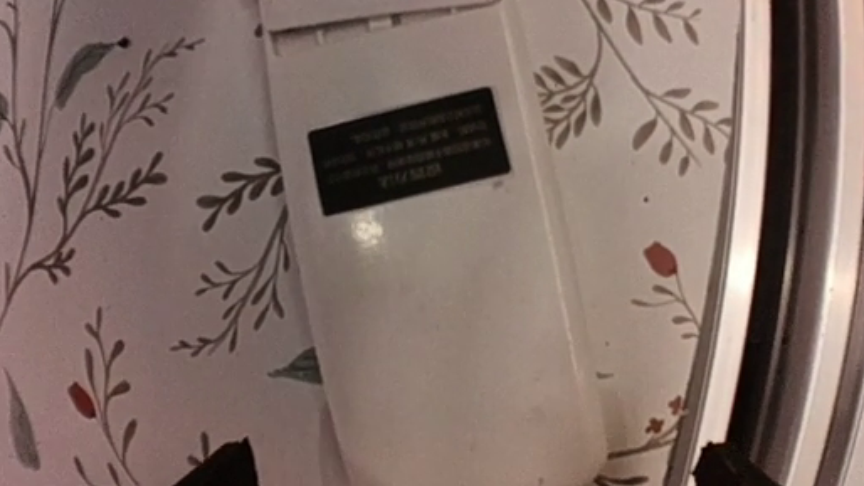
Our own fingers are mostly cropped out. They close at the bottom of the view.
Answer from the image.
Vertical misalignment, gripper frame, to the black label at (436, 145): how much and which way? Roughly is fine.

up by 5 centimeters

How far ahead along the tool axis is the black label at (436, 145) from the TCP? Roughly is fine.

about 4 centimeters

